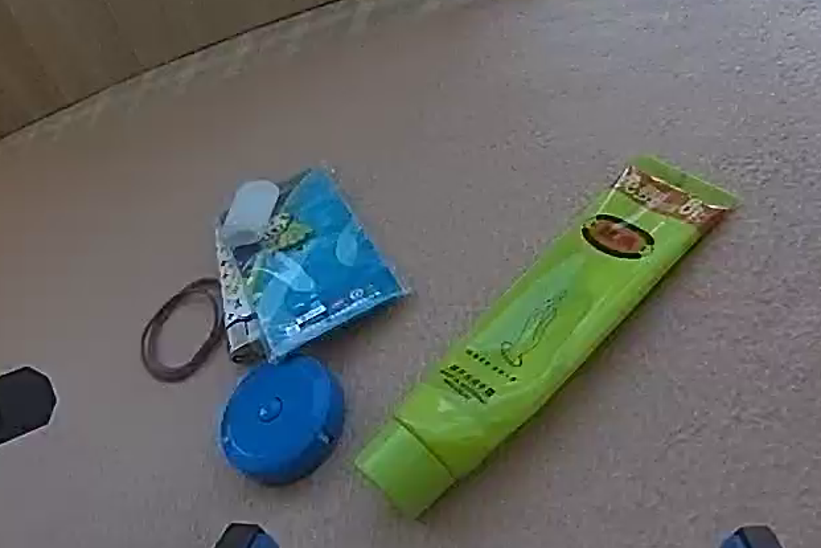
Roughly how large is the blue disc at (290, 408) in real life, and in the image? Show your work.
Real size: about 5.1 cm
Edge pixels: (239, 474), (326, 365)
Apparent size = sqrt((326 - 239)^2 + (474 - 365)^2) = 139 px
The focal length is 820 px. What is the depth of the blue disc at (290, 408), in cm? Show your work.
Distance = focal length * real size / apparent size = 820 * 5.1 / 139 = 30.1 cm
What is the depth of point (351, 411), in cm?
29.3
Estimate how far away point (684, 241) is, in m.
0.268
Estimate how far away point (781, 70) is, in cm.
30.2
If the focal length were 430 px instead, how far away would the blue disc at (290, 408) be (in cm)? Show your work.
Distance = focal length * real size / apparent size = 430 * 5.1 / 139 = 15.8 cm
